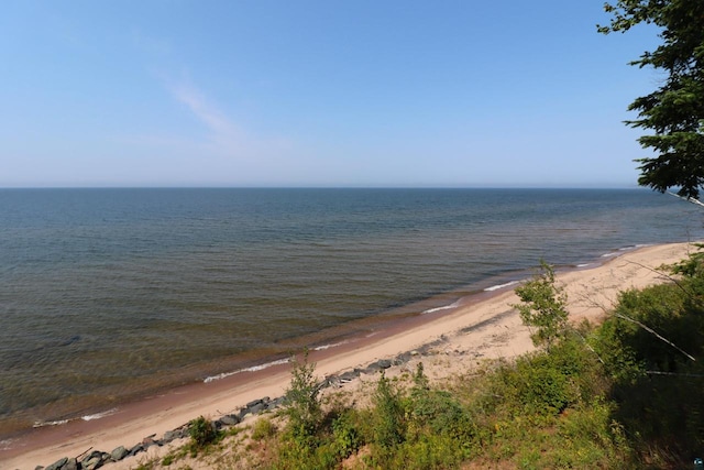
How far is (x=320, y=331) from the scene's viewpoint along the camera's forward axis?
21.6 metres

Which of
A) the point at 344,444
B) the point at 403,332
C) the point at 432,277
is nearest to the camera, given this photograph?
the point at 344,444

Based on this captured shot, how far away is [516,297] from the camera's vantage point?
25250 mm

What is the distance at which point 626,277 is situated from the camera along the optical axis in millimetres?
26688

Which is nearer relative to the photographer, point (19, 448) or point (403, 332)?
point (19, 448)

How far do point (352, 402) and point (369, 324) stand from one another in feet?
32.9

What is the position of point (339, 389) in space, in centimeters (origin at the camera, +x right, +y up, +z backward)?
(-55, -675, -1400)

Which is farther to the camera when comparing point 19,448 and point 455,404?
point 19,448

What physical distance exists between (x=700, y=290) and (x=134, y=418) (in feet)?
76.2

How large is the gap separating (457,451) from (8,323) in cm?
2942

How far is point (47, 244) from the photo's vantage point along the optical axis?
45719 mm

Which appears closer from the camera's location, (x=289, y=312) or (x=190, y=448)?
(x=190, y=448)

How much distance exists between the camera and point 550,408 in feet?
30.7

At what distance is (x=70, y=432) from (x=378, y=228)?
54.6m

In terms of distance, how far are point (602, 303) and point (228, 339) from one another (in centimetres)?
2434

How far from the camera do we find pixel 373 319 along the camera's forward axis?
23375 mm

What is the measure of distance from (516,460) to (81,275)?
39.0 m

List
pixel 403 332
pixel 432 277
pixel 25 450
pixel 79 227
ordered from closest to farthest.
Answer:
pixel 25 450
pixel 403 332
pixel 432 277
pixel 79 227

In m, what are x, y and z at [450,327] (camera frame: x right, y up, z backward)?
(6.46, -6.06, -20.97)

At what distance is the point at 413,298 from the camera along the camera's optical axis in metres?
27.2

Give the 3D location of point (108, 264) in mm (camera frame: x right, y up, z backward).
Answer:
(-27287, -3326, -35781)

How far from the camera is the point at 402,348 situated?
725 inches

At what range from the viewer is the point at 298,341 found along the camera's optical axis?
66.6ft
